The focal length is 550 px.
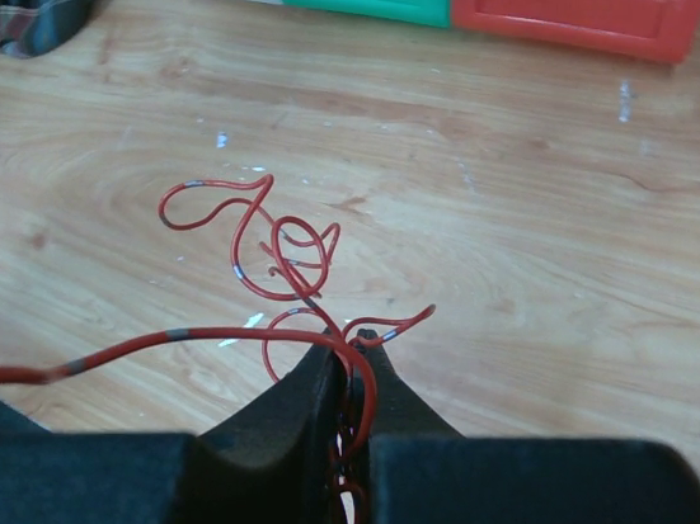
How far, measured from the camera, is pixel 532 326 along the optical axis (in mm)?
266

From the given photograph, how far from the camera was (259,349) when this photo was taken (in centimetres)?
32.5

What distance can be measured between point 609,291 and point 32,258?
0.408 m

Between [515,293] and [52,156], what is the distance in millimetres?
385

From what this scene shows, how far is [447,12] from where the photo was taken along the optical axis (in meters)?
0.296

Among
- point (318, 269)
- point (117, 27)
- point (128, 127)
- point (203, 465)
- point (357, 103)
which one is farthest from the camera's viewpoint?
point (117, 27)

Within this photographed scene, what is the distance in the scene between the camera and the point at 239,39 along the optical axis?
0.403 meters

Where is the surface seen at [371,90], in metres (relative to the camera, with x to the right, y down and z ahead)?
(0.014, -0.108, 0.344)

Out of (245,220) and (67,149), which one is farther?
(67,149)

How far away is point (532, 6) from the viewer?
271 millimetres

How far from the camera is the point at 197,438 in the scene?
3.5 centimetres

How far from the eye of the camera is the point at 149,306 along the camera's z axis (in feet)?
1.208

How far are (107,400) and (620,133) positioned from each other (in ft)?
1.138

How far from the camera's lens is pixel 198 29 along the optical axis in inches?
16.71

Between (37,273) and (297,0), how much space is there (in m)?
0.278

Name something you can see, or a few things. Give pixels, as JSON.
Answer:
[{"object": "curly red cable", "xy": [266, 242]}]

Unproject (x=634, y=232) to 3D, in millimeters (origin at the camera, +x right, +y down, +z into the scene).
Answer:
(138, -14, 258)

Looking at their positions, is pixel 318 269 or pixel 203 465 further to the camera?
pixel 318 269
